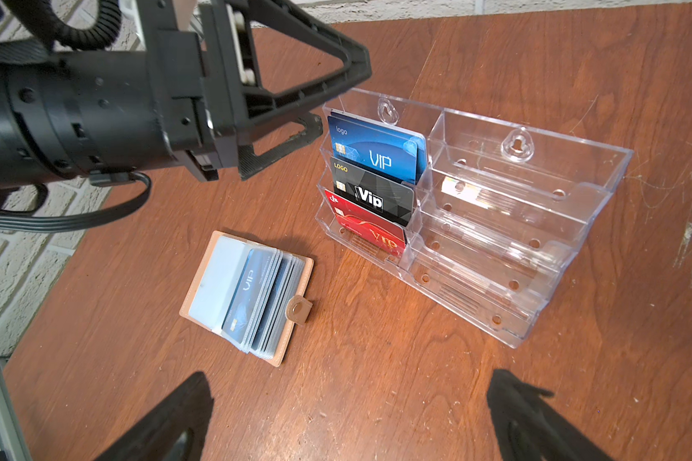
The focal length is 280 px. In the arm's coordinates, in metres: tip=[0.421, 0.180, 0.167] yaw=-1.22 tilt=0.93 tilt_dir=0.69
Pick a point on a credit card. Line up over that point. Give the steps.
Credit card: at (385, 197)
Where the gripper would land: (430, 368)
Error right in the picture ~ -0.015 m
Error up in the picture ~ 0.119 m
Picture right, in the arm's axes = (cos(yaw), sin(yaw)) = (cos(-1.22), sin(-1.22)) = (0.344, -0.939)
Picture up, in the arm's axes = (-sin(yaw), cos(yaw)) = (0.939, 0.344)
Move = error right * picture right + error up * picture up = -0.015 * (0.344, -0.939) + 0.119 * (0.939, 0.344) = (0.107, 0.055) m
New position = tip + move = (0.421, 0.180) + (0.107, 0.055) = (0.528, 0.235) m
Distance to move = sqrt(0.107**2 + 0.055**2) = 0.120 m
Already lined up (within 0.02 m)? 0.120 >= 0.02, so no
